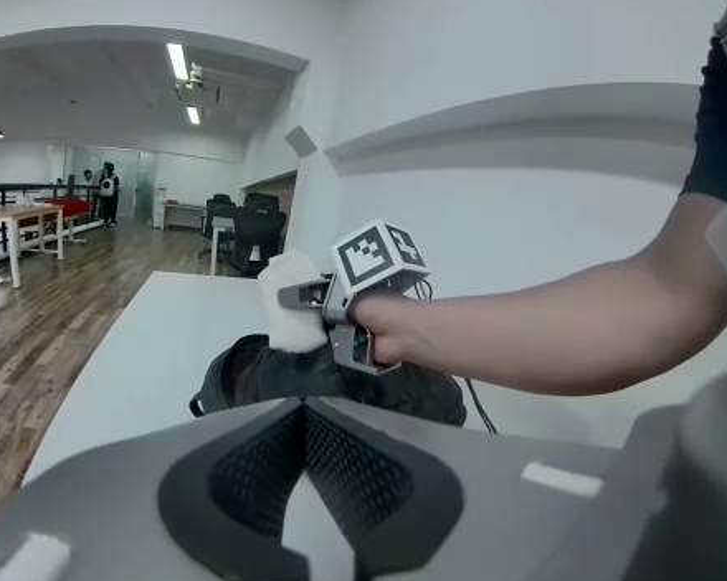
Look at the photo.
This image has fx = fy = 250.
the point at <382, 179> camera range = 126 cm
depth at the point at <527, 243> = 70 cm
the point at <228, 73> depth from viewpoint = 230 cm
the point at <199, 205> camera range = 442 cm
